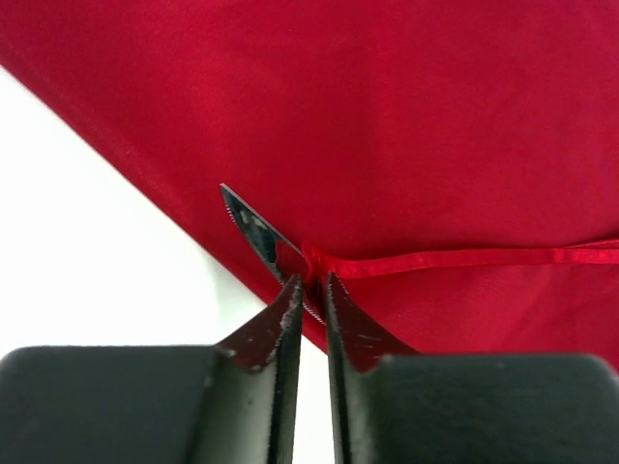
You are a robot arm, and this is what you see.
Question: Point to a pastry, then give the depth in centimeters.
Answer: I don't see the pastry anywhere in the frame.

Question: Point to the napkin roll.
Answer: I'd need a view that shows the napkin roll, and this one doesn't.

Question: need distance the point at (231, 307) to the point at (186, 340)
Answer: 2.3 centimetres.

